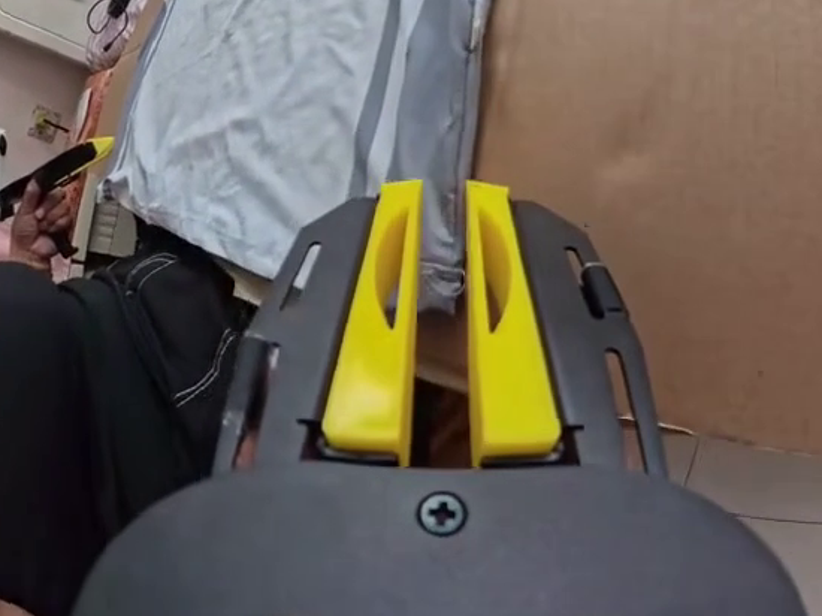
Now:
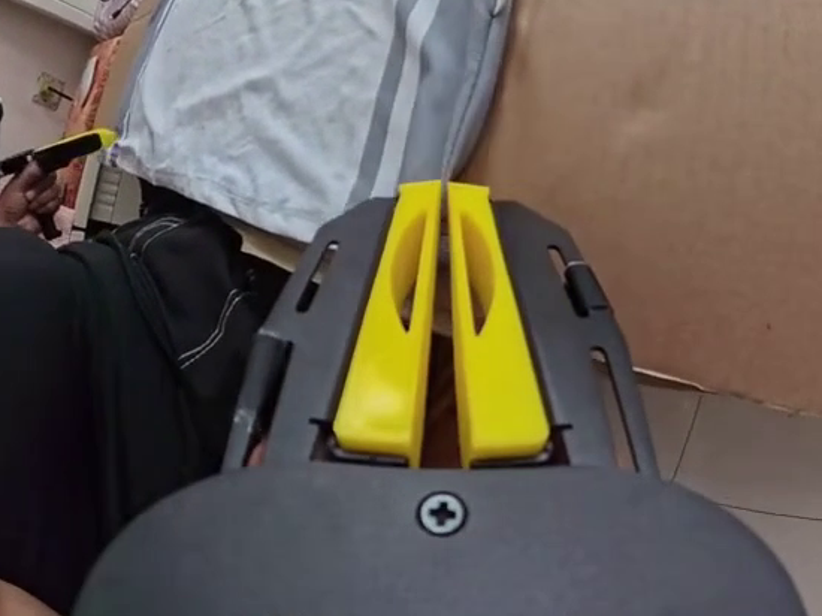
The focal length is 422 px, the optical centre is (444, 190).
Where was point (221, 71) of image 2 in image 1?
[208, 109]
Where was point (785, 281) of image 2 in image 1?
[778, 327]
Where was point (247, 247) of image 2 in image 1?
[239, 291]
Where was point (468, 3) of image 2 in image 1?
[444, 41]
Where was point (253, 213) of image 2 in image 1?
[242, 255]
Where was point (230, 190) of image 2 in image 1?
[220, 232]
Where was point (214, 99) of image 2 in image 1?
[202, 138]
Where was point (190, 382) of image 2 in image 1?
[185, 421]
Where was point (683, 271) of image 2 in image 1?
[672, 319]
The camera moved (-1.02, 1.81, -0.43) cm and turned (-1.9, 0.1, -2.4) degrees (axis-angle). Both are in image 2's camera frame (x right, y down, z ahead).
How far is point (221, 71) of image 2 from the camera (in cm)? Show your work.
In image 1: (208, 109)
Lens distortion: too large to triangulate
Depth ≈ 40.1 cm
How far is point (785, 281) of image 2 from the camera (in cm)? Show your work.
In image 1: (778, 327)
Lens distortion: too large to triangulate
Depth ≈ 14.0 cm
